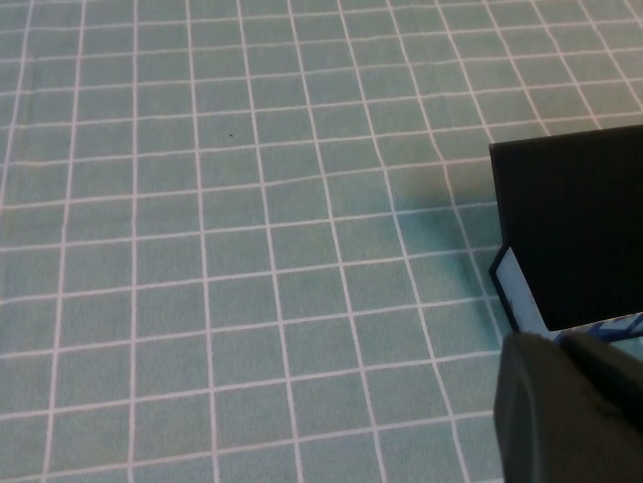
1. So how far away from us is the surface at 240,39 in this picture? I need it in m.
0.560 m
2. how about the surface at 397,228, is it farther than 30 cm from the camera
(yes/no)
Yes
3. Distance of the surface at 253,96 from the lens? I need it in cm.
52.2 cm
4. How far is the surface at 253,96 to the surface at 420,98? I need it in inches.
5.7 in
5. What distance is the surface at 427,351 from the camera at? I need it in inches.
15.7 in
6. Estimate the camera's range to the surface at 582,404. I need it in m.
0.083 m
